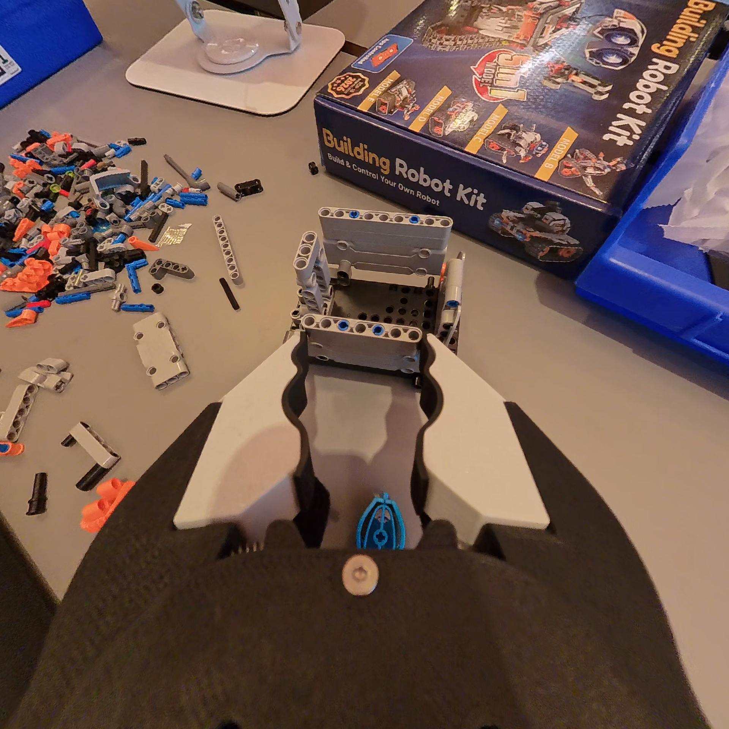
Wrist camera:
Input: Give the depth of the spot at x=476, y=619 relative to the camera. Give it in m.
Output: 0.045
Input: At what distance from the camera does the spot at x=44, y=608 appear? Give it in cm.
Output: 16.1
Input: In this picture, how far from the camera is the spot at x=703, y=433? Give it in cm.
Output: 17.9
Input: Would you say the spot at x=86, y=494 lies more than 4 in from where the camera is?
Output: Yes
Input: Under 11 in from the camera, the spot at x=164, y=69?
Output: No
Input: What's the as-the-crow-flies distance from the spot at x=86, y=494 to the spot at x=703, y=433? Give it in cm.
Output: 37.1
